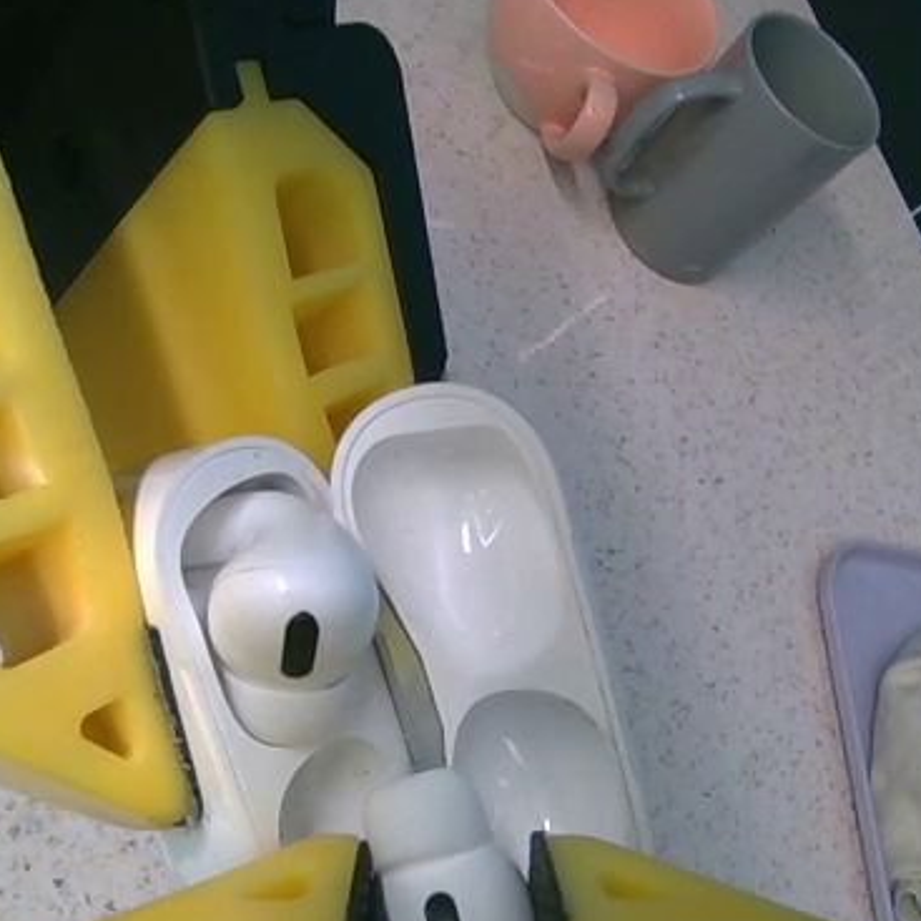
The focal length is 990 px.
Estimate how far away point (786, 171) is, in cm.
45.4
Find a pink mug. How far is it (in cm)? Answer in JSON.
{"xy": [603, 13], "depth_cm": 53.4}
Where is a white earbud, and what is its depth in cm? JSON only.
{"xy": [292, 608], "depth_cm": 8.2}
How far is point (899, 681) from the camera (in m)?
0.464
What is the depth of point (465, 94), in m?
0.518
